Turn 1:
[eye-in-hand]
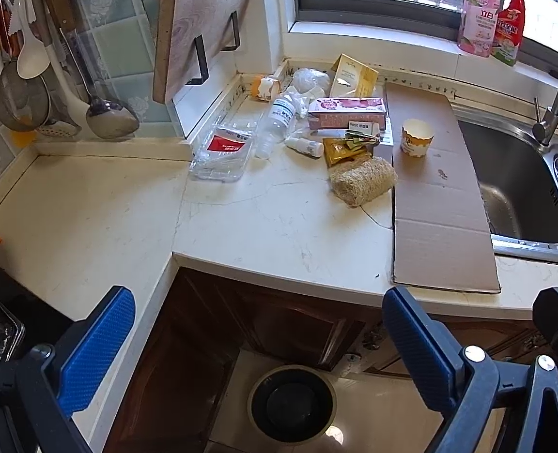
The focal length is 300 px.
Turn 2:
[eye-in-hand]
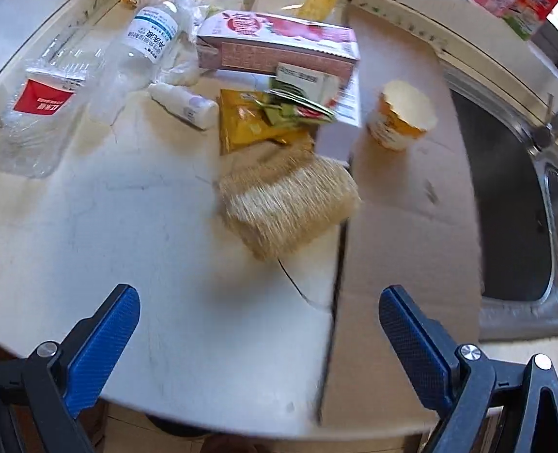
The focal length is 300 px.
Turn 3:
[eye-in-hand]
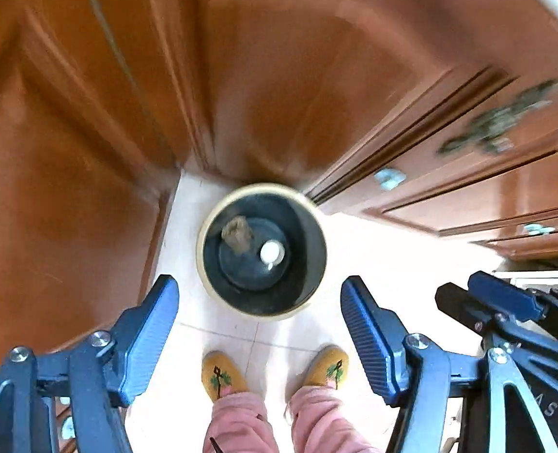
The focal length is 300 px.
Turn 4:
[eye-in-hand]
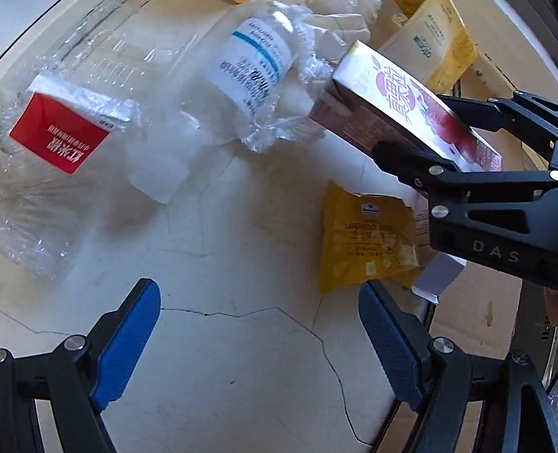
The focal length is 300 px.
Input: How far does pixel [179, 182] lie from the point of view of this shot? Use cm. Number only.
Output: 16.1
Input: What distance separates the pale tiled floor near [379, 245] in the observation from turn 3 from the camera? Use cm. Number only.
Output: 79.9
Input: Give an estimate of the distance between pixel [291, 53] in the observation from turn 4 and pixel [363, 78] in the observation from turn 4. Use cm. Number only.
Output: 5.4
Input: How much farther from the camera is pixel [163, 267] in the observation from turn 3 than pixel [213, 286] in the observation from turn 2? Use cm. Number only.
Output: 50.7
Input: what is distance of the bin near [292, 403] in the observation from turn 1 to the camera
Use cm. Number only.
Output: 86.8
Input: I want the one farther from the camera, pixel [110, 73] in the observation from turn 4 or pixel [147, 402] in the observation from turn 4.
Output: pixel [110, 73] in the observation from turn 4
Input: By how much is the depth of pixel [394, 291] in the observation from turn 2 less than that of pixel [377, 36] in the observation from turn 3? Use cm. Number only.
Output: 5.4
